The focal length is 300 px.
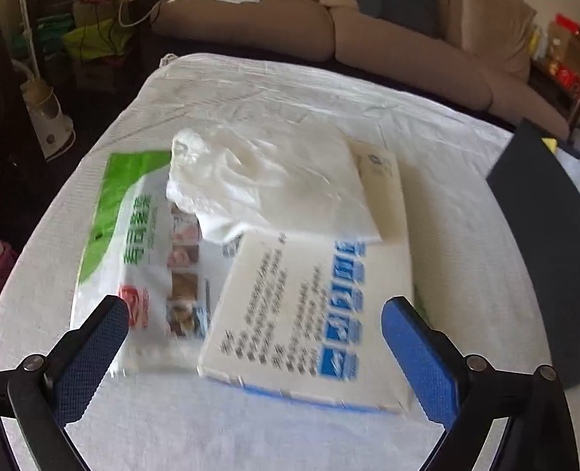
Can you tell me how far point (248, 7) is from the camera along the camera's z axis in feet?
2.438

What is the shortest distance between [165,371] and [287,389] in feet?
0.262

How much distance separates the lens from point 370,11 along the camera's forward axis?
3.100 ft

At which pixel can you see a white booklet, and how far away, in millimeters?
[305,316], 178 millimeters

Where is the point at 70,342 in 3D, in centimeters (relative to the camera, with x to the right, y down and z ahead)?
(-6.3, 3.4, 6.8)

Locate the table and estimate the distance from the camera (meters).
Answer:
(207,449), 0.146 meters

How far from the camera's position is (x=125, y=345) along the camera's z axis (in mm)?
161

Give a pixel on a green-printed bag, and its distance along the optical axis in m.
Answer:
(129,238), 0.204 m

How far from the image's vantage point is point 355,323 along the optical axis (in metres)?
0.182

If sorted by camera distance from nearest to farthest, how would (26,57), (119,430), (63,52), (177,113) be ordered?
(119,430)
(177,113)
(26,57)
(63,52)

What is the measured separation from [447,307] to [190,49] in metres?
0.974

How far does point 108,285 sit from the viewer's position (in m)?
0.183

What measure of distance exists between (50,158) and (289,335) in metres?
1.014

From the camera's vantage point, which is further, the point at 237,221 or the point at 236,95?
the point at 236,95

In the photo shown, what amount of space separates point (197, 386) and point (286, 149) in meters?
0.187

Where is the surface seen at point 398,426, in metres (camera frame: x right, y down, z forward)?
(0.080, 0.136, 0.175)

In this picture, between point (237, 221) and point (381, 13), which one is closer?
point (237, 221)

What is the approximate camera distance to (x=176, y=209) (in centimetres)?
23.1

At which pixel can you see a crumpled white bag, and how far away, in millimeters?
[256,184], 201 millimeters

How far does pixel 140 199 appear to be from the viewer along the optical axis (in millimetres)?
228

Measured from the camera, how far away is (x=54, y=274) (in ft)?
0.602
